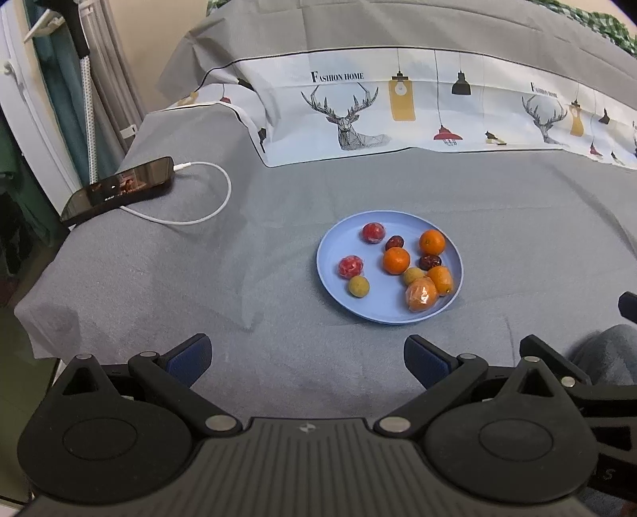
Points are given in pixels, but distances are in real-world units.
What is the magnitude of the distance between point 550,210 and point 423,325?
15.63 inches

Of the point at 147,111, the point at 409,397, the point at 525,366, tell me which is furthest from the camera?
the point at 147,111

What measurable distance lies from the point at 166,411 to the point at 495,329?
14.64 inches

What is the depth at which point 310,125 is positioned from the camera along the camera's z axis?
0.647 m

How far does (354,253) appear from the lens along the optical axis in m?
0.413

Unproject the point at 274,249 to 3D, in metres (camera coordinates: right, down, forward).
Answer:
(-0.052, -0.023, 0.437)

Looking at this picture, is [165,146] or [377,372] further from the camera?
[165,146]

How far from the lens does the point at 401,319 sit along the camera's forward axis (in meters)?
0.341

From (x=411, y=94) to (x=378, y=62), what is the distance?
0.371ft

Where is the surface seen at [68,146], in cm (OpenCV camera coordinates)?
(-75.1, -37.0, 63.3)

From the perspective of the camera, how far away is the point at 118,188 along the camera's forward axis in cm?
29.7

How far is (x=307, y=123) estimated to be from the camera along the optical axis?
0.645 m

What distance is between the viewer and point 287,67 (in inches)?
22.82

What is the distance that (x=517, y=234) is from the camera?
41.0cm

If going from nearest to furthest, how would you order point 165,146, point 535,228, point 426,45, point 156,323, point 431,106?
point 156,323
point 165,146
point 535,228
point 426,45
point 431,106

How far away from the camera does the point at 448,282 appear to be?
338 millimetres

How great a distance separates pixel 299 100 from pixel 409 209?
1.242 ft

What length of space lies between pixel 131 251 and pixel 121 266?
2.1cm

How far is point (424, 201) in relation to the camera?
1.591ft

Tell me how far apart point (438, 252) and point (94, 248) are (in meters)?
0.426

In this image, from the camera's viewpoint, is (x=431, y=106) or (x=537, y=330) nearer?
(x=537, y=330)

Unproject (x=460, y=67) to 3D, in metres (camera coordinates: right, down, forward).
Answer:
(0.378, -0.497, 0.548)
